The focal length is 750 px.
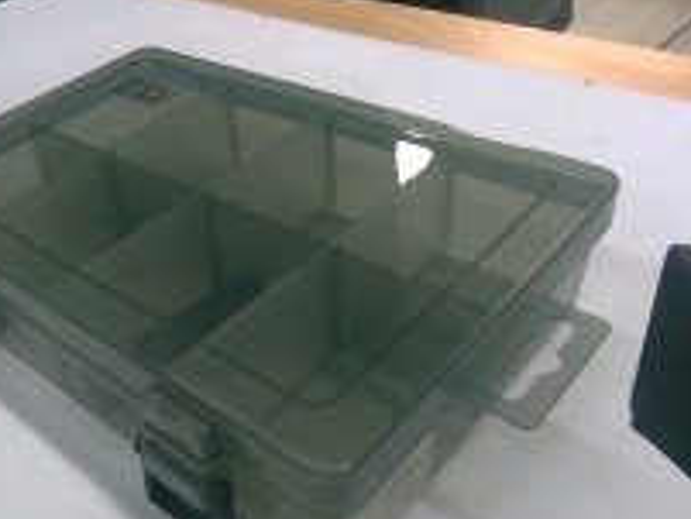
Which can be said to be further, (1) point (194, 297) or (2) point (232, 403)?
(1) point (194, 297)

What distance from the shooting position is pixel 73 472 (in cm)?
19.1

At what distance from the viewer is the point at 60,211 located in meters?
0.225

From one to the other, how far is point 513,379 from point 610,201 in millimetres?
61

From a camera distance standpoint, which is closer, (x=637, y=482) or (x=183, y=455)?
(x=183, y=455)

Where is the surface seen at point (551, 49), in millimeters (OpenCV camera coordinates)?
(114, -119, 459)

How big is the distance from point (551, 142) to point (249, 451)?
22.5 cm

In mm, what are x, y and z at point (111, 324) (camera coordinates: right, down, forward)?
(-56, 16, 172)

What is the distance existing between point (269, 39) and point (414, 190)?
0.245 metres

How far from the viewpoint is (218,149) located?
0.847 ft

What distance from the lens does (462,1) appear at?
1459mm

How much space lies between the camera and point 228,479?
0.531ft

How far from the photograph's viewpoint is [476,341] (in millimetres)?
171

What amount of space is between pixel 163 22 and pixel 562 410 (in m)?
0.358

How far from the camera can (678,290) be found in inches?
3.26

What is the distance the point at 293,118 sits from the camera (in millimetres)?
276

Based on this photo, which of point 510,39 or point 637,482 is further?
point 510,39

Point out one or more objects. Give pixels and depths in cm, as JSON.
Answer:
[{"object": "box lid", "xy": [410, 159], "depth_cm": 25.1}]
